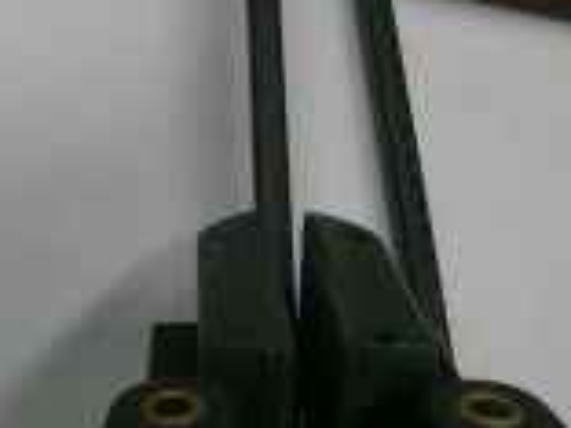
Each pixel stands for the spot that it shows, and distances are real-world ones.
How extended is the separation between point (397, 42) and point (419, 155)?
23mm

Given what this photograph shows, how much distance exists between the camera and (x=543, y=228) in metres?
0.144

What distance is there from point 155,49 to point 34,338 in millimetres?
58

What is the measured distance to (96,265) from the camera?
123mm

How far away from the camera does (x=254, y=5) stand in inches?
5.62

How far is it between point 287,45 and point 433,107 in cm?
3.0

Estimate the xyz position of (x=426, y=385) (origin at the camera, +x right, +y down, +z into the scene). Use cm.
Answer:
(1.3, 1.7, 7.8)

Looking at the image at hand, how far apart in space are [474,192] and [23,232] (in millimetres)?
78

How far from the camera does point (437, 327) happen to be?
12.8 centimetres

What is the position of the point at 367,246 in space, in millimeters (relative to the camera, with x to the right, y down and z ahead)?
(9, 4, 96)

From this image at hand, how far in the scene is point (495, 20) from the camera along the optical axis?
16.5 centimetres

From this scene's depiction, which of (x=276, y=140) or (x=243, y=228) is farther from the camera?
(x=276, y=140)

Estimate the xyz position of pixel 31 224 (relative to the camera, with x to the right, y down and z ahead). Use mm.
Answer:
(-41, 2, 123)

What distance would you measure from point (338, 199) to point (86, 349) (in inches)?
1.95

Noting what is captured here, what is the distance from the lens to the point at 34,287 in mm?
119

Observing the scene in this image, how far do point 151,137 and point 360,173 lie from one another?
37 mm

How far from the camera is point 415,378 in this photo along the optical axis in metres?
0.077

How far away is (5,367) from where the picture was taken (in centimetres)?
11.2

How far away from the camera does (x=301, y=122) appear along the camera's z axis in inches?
5.66
